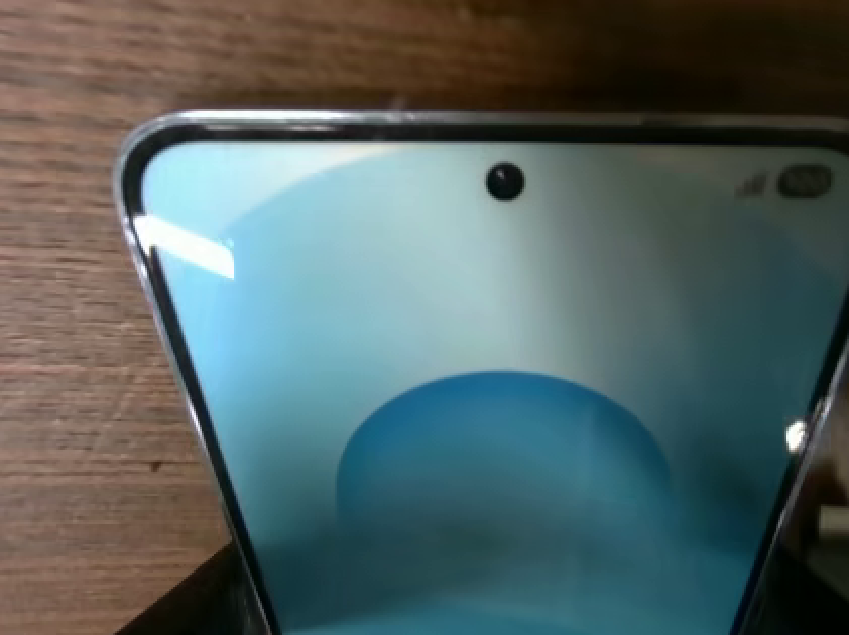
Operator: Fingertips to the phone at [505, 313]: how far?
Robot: Approx. 4.9 cm
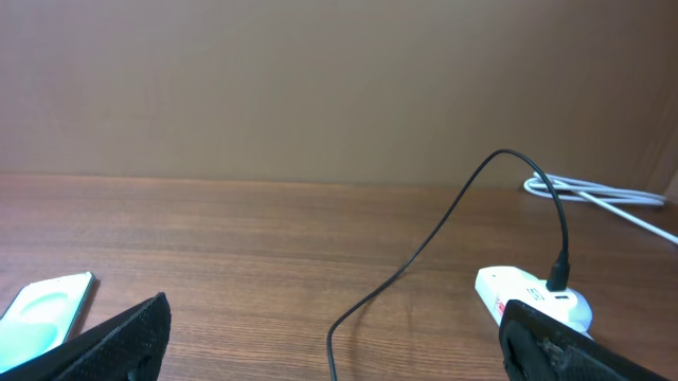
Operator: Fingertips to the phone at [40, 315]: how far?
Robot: Approx. 38.0 cm
